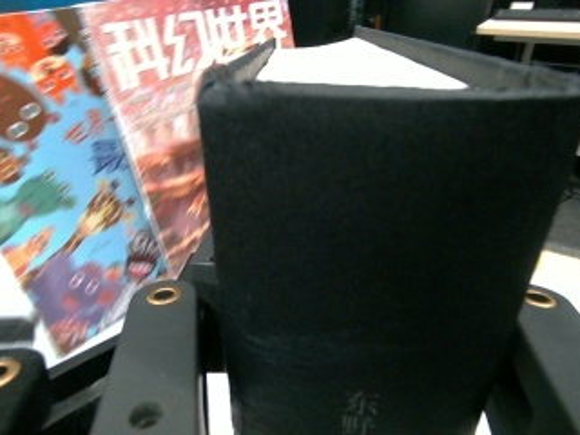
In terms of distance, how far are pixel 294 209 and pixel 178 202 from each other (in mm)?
286

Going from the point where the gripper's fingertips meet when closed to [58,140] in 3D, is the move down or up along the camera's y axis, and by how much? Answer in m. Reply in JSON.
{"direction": "up", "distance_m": 0.065}

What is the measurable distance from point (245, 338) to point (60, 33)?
31.2cm

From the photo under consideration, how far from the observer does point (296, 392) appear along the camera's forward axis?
0.066m

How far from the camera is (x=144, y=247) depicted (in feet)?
1.235

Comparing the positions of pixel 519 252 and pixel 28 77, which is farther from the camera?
pixel 28 77

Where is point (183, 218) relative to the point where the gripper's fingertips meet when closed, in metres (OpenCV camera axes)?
(-0.098, -0.006, 0.216)

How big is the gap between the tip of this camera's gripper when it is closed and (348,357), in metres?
0.053

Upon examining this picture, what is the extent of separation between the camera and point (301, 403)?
6.7cm

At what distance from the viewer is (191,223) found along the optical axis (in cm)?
33.6

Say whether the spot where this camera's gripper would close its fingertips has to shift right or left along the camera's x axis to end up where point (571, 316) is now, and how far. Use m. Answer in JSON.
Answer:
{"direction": "right", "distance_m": 0.040}

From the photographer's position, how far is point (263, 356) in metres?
0.063

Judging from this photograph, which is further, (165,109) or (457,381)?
(165,109)

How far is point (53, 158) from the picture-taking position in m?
0.300

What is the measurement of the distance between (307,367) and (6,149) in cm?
30.2

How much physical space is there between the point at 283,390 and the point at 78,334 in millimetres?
345

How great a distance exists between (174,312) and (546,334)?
0.064 metres

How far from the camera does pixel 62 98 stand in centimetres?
29.5

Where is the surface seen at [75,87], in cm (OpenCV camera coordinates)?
(-16.3, -9.8, 29.9)

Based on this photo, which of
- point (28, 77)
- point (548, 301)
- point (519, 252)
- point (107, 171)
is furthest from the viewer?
point (107, 171)

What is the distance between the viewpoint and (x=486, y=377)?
65 millimetres

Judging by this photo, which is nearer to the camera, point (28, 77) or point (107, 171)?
point (28, 77)

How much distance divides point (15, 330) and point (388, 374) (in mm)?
314

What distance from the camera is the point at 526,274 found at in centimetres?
5.5

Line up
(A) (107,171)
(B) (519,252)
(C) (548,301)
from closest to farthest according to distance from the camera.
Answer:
1. (B) (519,252)
2. (C) (548,301)
3. (A) (107,171)

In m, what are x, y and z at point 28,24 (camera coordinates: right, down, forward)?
(-0.179, -0.132, 0.270)

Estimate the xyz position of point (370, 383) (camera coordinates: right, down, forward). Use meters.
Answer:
(0.013, 0.027, 0.063)
